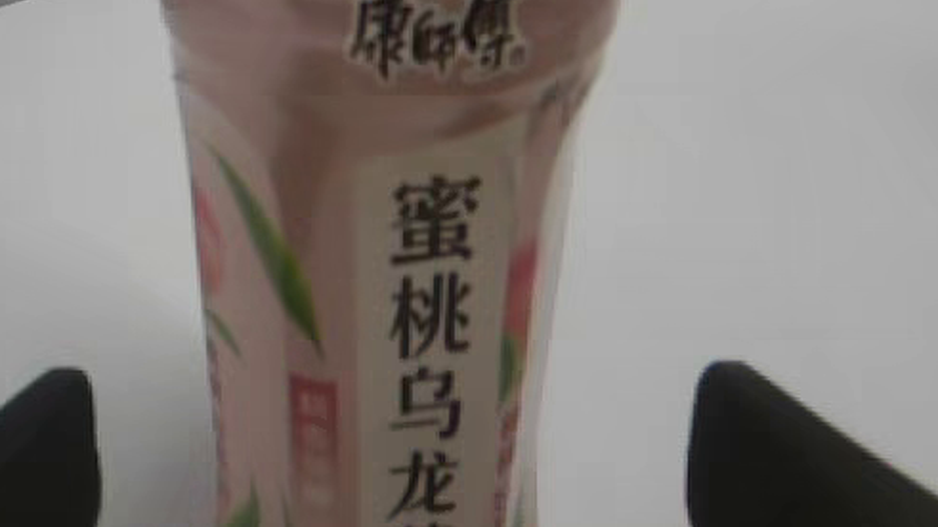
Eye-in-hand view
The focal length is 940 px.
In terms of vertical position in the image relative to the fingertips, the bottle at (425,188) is further up.
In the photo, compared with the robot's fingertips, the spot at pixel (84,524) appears lower.
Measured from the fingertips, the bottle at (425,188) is 3.2 centimetres away.
